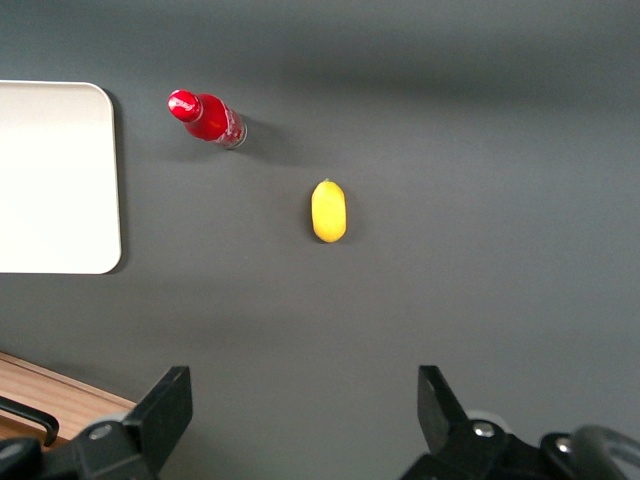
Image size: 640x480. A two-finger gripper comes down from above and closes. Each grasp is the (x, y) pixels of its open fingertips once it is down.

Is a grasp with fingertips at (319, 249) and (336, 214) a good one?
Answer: No

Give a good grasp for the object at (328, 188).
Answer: [[305, 211], [350, 210]]

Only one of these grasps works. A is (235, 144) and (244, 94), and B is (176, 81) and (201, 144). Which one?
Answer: B

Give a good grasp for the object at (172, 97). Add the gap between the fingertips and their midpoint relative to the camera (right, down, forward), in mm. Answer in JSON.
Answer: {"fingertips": [[181, 73], [212, 145]], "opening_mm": 78, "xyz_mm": [-131, -135, 396]}

